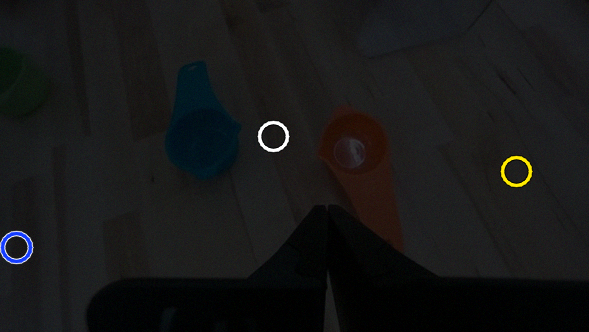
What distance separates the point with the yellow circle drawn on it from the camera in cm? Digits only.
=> 27.8
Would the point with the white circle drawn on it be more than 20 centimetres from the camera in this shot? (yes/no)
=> Yes.
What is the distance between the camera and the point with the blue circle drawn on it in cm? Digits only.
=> 28.3
